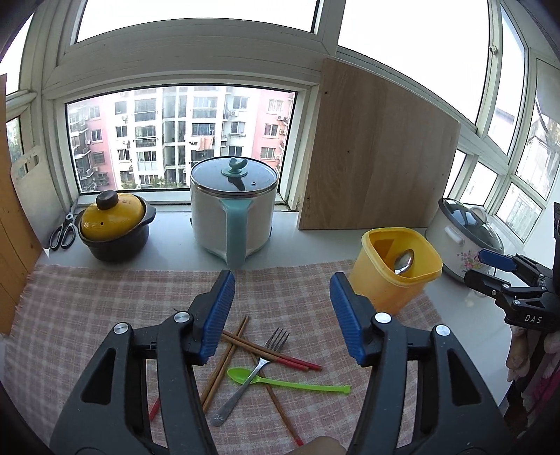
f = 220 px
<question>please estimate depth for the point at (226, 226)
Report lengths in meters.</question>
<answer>0.318 m</answer>
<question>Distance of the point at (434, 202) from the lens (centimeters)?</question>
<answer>62.3 cm</answer>
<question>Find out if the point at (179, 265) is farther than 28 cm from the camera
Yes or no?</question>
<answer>yes</answer>
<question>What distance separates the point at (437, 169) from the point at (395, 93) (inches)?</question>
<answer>12.1 in</answer>
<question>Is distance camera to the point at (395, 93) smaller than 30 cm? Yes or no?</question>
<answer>no</answer>
